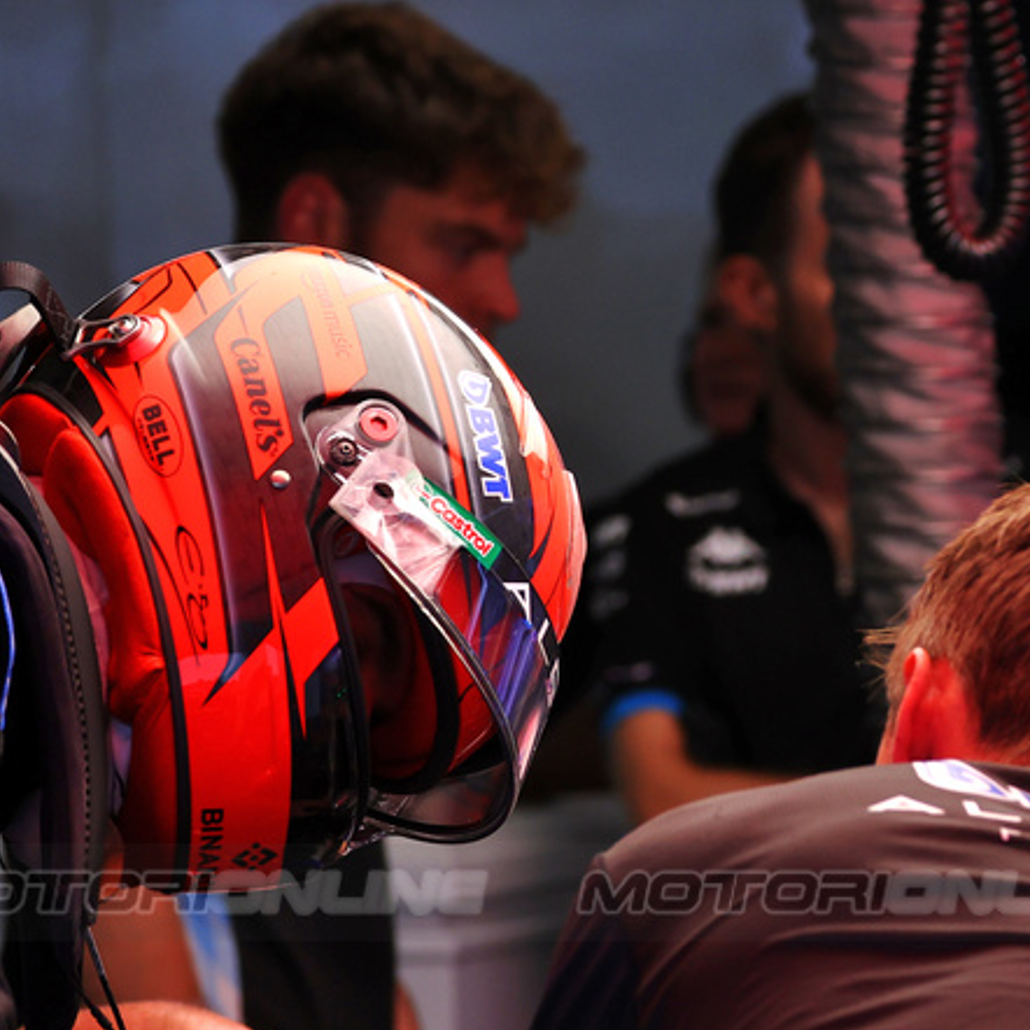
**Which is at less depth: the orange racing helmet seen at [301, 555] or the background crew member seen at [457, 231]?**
The orange racing helmet

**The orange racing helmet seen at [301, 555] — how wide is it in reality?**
Approximately 0.23 metres

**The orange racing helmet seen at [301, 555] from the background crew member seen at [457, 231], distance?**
Approximately 1.53 metres

